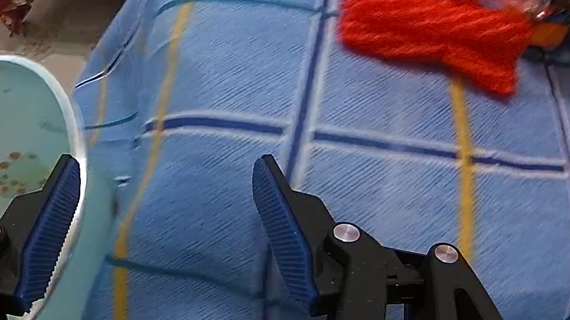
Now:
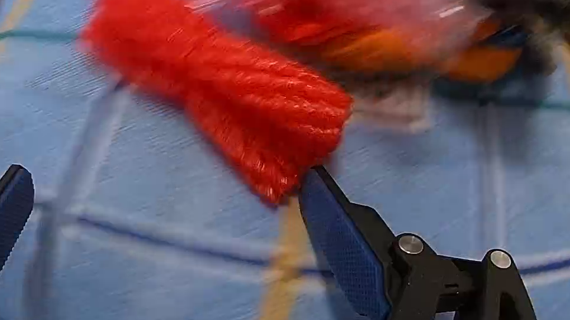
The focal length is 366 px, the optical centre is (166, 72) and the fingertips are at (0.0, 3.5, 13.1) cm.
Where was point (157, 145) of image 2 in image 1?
[364, 78]
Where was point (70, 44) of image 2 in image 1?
[267, 6]
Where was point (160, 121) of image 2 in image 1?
[360, 61]
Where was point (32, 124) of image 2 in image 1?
[253, 66]
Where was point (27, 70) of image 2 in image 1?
[232, 25]
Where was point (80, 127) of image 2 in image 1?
[301, 67]
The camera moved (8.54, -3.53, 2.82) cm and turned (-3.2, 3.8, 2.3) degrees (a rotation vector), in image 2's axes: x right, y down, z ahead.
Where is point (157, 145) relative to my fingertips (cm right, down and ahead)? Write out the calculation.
In image 1: (364, 78)
Lens distortion: too large to triangulate
Depth ≈ 13.0 cm
Right of the camera = (x − centre x) × depth / focal length = (157 − 166) × 13.0 / 366 = -0.3 cm
Down from the camera = (y − centre y) × depth / focal length = (145 − 72) × 13.0 / 366 = 2.6 cm
From the fingertips = (right, down, depth) − fingertips = (-0.3, 2.6, 13.0) − (0.0, 3.5, 13.1) = (-0.3, -0.9, -0.1) cm
If I closed now, would that point be between the fingertips? yes
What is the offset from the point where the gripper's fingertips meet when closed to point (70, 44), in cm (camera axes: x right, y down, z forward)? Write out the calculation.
In image 1: (267, 6)
Lens distortion: small
Without the rotation = (267, 6) rotated by (3.2, -3.8, -2.3) degrees = (239, -18)
Disparity in x = 239 − 70 = 169 px
Pixels from centre = 239 − 166 = 73 px
Depth = (focal length × move right − pixels from centre × move ahead) / disparity = (366 × 8.54 − 73 × 2.82) / 169 = (3125.64 − 205.86) / 169 = 2919.78 / 169 = 17.3 cm
Right of the camera = (x − centre x) × depth / focal length = (70 − 166) × 17.3 / 366 = -4.5 cm
Down from the camera = (y − centre y) × depth / focal length = (44 − 72) × 17.3 / 366 = -1.3 cm
From the fingertips = (right, down, depth) − fingertips = (-4.5, -1.3, 17.3) − (0.0, 3.5, 13.1) = (-4.5, -4.8, 4.2) cm
If I closed now, would that point be between the fingertips? no
